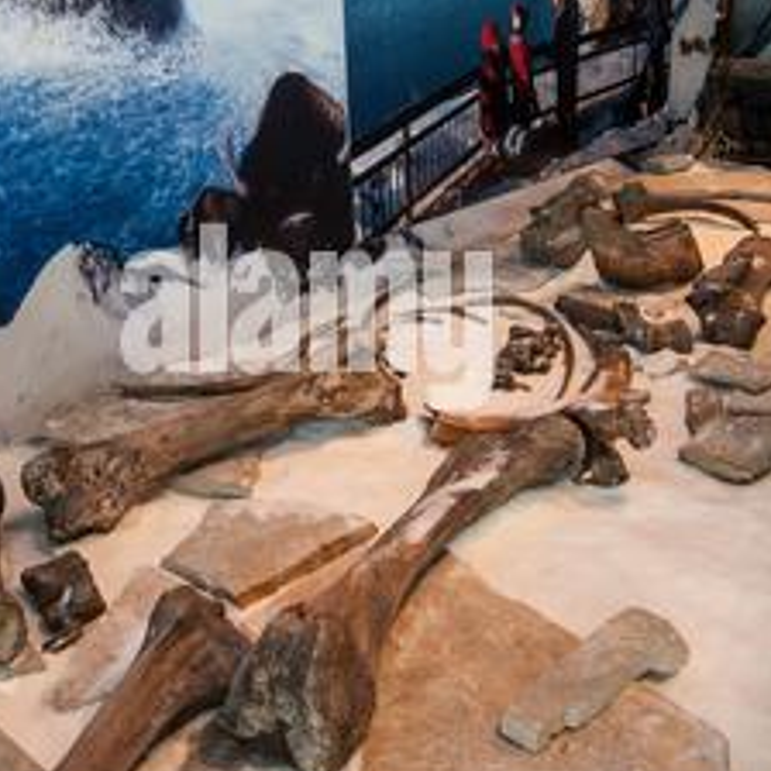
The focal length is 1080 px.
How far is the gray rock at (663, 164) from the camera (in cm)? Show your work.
Edge pixels: (640, 166), (693, 162)
Real span ≈ 35.8 cm
Apparent span = sqrt((693 - 640)^2 + (166 - 162)^2) = 53 px
Depth = focal length * real span / apparent span = 1080 * 35.8 / 53 = 729.5 cm
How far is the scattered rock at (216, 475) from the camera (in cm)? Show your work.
Edge pixels: (171, 488), (261, 468)
Real span ≈ 28.4 cm
Apparent span = sqrt((261 - 171)^2 + (488 - 468)^2) = 92 px
Depth = focal length * real span / apparent span = 1080 * 28.4 / 92 = 333.4 cm
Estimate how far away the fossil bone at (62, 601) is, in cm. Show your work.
Edge pixels: (34, 563), (69, 646)
Real span ≈ 22.3 cm
Apparent span = sqrt((69 - 34)^2 + (646 - 563)^2) = 90 px
Depth = focal length * real span / apparent span = 1080 * 22.3 / 90 = 267.6 cm
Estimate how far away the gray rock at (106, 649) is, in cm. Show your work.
Edge pixels: (165, 570), (57, 713)
Real span ≈ 42.1 cm
Apparent span = sqrt((165 - 57)^2 + (713 - 570)^2) = 179 px
Depth = focal length * real span / apparent span = 1080 * 42.1 / 179 = 254.0 cm
